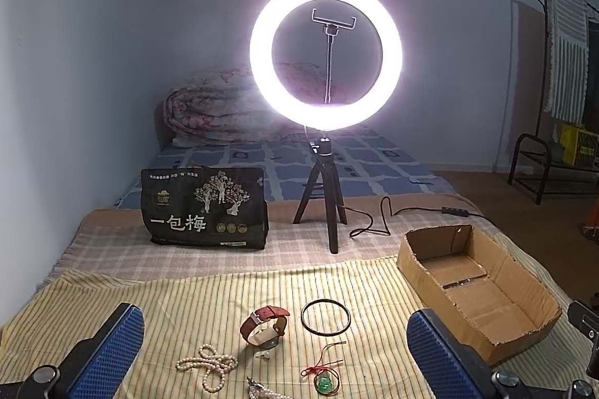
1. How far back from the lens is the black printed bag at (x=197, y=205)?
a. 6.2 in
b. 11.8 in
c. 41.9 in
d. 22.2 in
d.
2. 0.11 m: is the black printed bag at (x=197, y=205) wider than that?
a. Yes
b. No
a.
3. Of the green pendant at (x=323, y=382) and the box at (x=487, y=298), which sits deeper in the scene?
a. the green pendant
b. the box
b.
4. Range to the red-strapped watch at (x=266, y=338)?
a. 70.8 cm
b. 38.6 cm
b.
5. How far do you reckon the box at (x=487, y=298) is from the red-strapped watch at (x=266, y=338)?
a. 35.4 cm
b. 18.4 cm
a.
